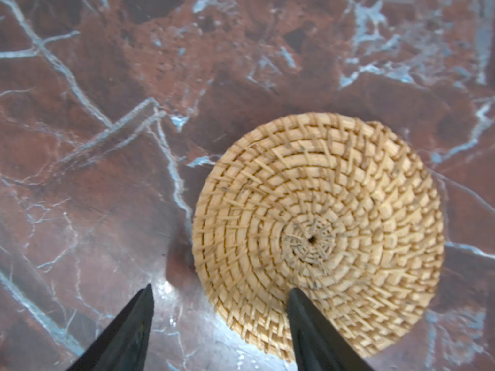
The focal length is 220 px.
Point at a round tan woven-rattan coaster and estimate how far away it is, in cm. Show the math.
Position in the image: (319, 214)
Edges: (193, 243), (442, 228)
Apparent size = sqrt((442 - 193)**2 + (243 - 228)**2) = 249 px
Real size ~ 10.4 cm
Depth = focal length * real size / apparent size = 220 * 10.4 / 249 = 9.2 cm
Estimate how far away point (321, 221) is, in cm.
9.3
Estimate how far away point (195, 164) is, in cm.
10.2
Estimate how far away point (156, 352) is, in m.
0.11
